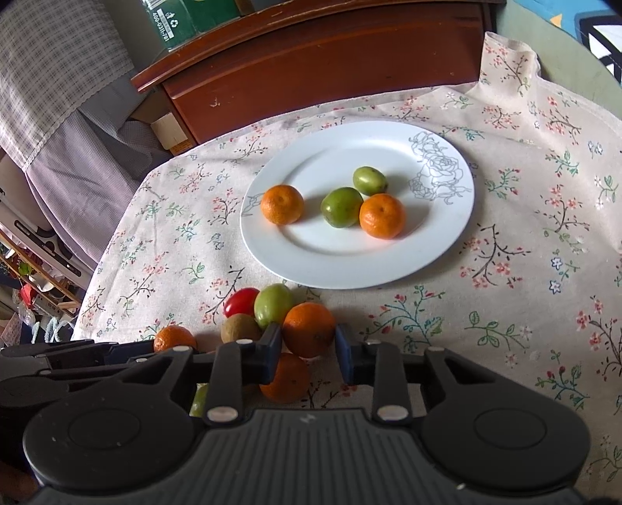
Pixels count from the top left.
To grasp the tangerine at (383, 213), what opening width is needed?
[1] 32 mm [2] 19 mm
1
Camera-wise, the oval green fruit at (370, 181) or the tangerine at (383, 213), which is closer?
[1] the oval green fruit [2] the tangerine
2
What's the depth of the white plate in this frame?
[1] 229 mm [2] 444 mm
1
